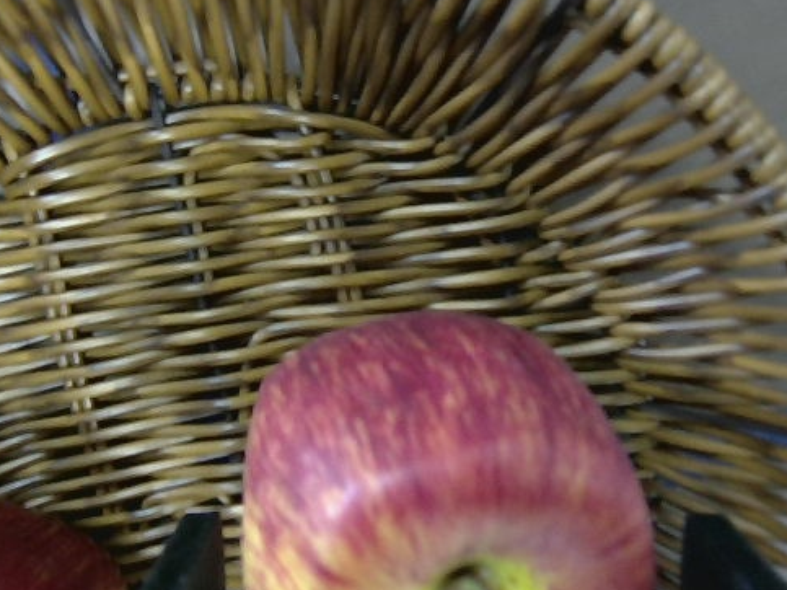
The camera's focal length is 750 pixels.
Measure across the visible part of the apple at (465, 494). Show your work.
True size ~ 5.9 cm
Endpoints: (245, 494), (642, 494)
Apparent size = 642 - 245 = 397 px
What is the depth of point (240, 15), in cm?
14.3
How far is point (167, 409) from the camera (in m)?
0.165
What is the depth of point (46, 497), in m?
0.169
